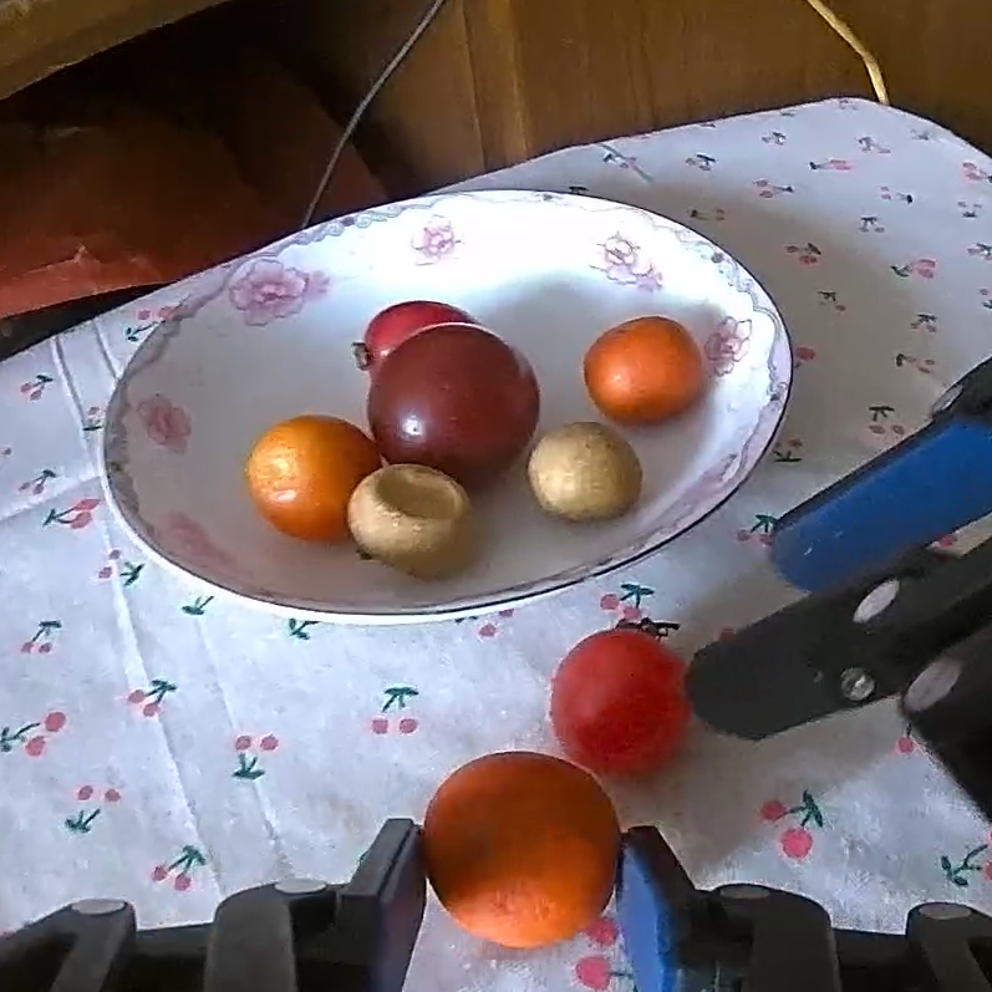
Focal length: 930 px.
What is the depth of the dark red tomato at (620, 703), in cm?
18.1
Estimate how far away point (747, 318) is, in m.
0.233
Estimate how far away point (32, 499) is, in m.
0.259
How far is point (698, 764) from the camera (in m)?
0.187
